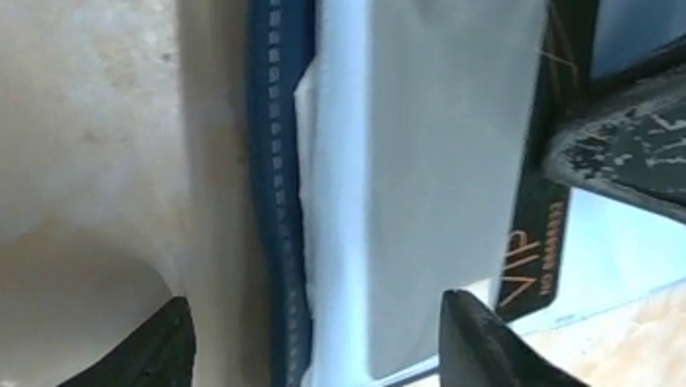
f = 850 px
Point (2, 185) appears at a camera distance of 0.12 m.
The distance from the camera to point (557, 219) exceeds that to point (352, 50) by 0.05 m.
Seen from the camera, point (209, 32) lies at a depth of 0.14 m.
